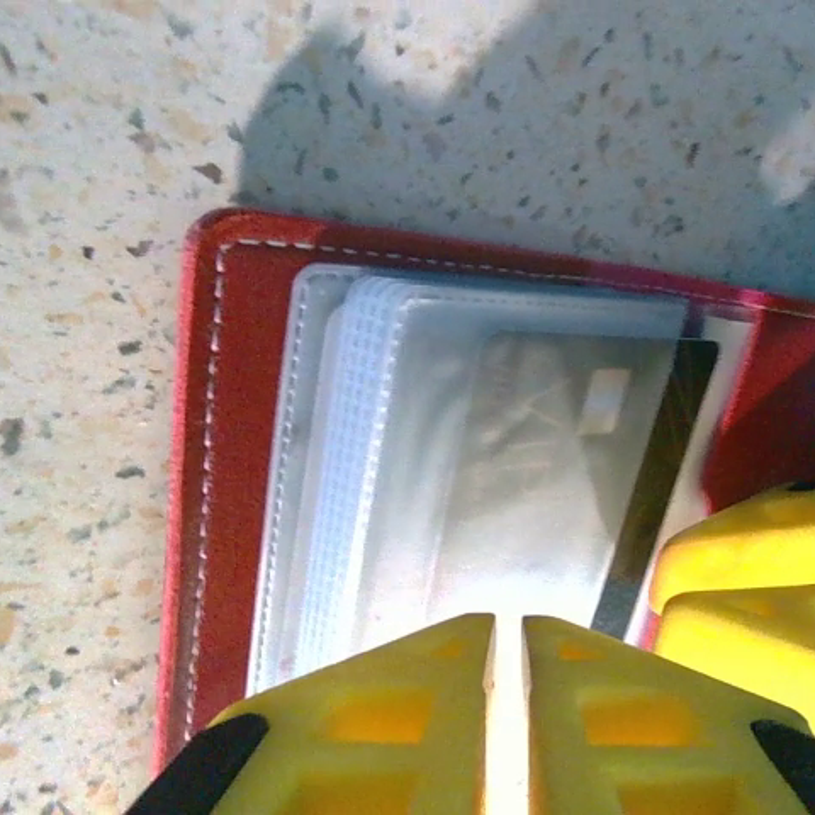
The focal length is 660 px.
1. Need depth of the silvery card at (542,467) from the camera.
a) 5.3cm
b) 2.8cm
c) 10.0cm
c
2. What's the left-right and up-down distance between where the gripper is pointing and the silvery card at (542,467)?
0.5cm to the right / 1.9cm up
